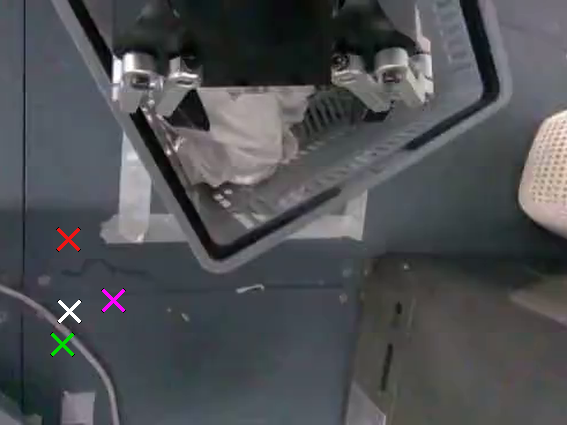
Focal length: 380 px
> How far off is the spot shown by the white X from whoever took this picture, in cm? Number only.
74.4
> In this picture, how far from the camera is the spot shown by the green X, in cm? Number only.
75.3
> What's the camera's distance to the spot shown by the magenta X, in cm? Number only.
76.4
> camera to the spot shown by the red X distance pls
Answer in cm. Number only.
72.8
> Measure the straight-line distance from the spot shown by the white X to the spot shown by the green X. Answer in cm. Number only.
7.1
